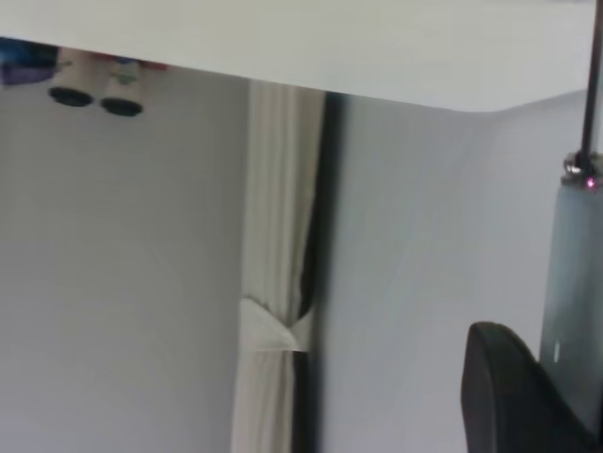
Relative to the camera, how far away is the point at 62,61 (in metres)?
1.235

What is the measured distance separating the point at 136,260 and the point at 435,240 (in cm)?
82.9

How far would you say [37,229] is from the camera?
1310 millimetres

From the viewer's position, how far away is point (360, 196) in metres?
1.028

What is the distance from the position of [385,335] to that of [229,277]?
0.607 meters

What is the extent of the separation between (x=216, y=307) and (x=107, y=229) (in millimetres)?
309

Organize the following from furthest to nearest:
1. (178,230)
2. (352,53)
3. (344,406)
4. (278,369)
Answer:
(178,230) > (278,369) > (344,406) > (352,53)

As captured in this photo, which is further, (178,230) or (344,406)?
(178,230)

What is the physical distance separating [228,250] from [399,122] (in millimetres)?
646

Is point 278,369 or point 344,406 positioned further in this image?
point 278,369

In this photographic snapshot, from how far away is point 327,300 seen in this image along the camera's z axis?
1.155m

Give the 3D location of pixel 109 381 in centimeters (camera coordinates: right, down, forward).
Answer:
(-45.3, 34.0, 133.2)

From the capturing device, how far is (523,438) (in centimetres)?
8.3

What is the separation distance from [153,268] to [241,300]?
245 millimetres

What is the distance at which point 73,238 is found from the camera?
1325 millimetres

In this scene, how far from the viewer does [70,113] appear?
1.331 metres

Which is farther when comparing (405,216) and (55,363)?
(55,363)

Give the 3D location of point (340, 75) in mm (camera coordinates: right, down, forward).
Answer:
(29, -140, 516)

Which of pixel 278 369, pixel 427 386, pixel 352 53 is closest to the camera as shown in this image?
pixel 352 53

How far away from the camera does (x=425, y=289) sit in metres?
0.768

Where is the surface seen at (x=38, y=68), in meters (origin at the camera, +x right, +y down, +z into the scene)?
(-0.584, -0.358, 1.263)

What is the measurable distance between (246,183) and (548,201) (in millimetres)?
951

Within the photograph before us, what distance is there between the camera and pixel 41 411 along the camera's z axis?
1299 mm
